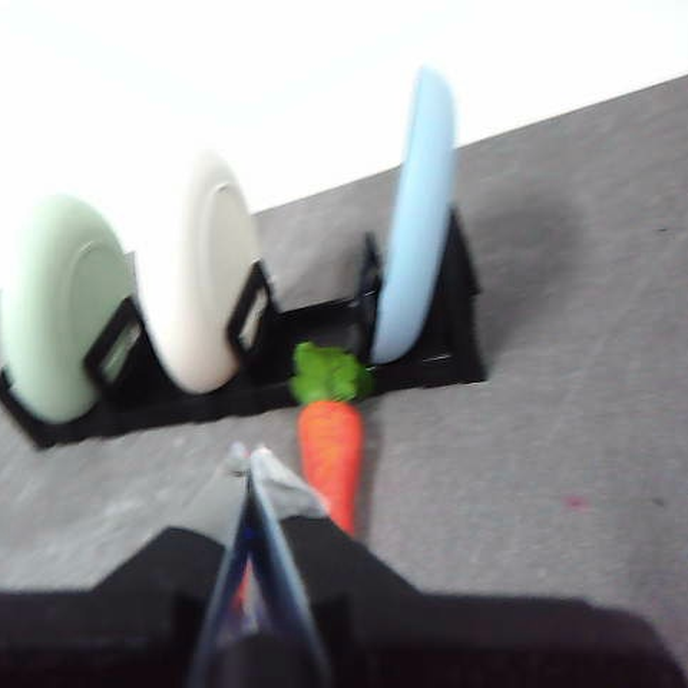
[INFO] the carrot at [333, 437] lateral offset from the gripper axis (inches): 2.0 to the right
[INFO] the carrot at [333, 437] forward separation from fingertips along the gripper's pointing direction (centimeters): 23.5
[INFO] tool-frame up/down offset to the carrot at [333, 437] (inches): 5.0 down
